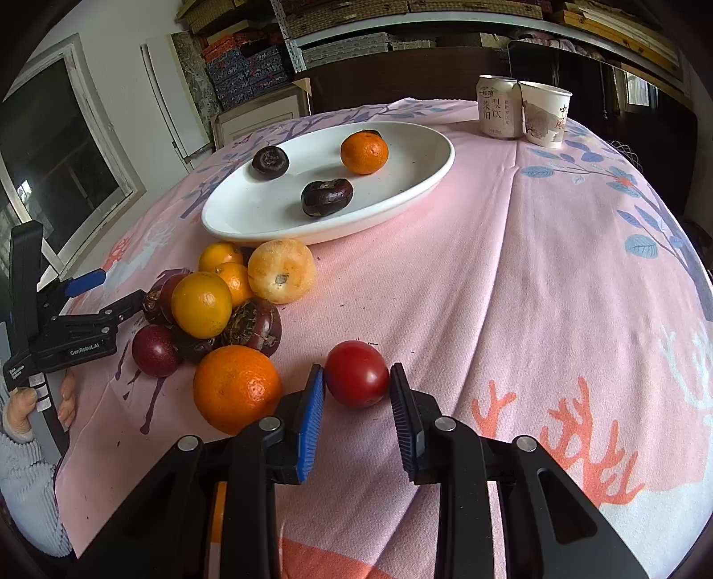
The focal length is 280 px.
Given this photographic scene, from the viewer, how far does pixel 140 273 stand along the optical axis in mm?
278

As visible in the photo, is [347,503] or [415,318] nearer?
[347,503]

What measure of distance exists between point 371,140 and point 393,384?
22.5 centimetres

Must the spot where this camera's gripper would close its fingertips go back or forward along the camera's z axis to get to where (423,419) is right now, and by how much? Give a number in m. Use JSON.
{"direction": "back", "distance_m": 0.050}

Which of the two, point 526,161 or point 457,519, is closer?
point 457,519

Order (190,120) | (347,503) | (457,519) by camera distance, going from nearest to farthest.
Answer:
(457,519), (347,503), (190,120)

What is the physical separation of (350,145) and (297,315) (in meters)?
0.172

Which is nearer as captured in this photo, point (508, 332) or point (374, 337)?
point (508, 332)

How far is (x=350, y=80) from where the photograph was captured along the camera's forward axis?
2.925 feet

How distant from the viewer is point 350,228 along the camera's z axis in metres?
0.172

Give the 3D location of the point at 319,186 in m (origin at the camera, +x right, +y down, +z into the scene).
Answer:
(-0.032, -0.096, 0.210)

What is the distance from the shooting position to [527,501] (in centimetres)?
4.3

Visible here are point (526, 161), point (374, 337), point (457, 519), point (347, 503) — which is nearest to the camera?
point (457, 519)

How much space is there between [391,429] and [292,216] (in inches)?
7.68

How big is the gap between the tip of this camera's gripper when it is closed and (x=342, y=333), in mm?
32

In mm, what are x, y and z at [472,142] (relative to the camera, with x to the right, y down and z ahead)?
(146, -206, 286)

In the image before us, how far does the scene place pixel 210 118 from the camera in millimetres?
1149

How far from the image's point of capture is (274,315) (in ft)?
0.487

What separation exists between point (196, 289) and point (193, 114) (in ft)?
5.376

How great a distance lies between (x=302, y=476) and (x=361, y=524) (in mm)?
51

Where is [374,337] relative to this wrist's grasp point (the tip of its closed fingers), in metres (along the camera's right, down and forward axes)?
(0.008, -0.018, 0.017)

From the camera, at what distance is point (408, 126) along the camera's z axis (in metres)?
0.274

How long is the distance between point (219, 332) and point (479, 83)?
1.338 ft

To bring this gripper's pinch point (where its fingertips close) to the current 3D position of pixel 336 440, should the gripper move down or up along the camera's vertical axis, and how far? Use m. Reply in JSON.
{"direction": "down", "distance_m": 0.025}

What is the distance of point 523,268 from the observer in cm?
14.7

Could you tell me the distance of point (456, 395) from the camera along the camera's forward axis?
114 mm

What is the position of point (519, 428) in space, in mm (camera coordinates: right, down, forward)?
(70, 54, 96)
